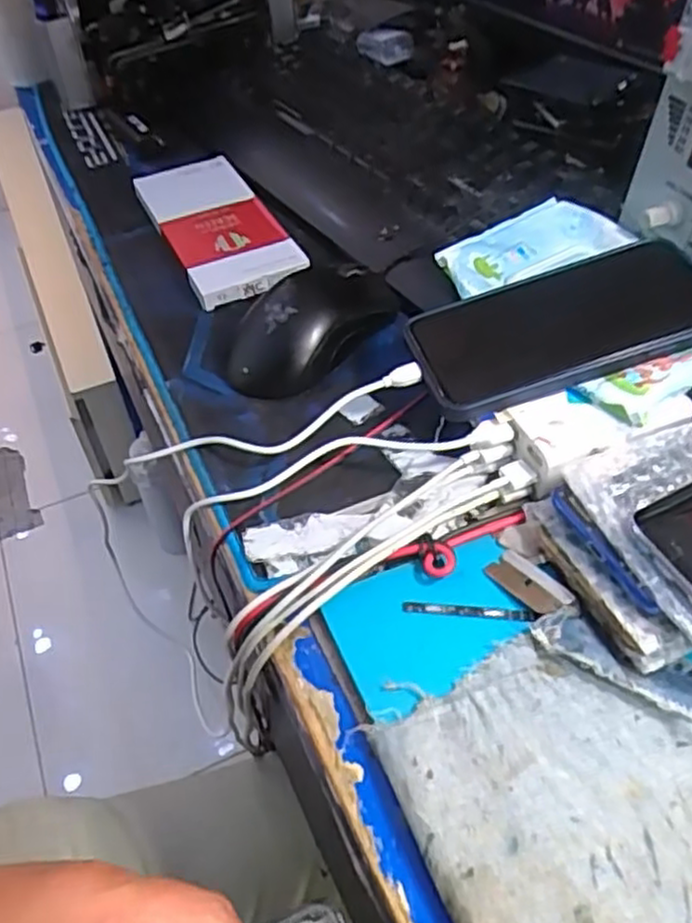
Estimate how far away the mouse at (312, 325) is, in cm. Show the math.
Edge pixels: (235, 390), (374, 274)
Actual size ~ 11.5 cm
Size in the image = sqrt((374 - 235)**2 + (390 - 274)**2) = 181 px
Focal length ~ 720 px
Distance from the camera = focal length * actual size / size in the image = 720 * 11.5 / 181 = 45.7 cm
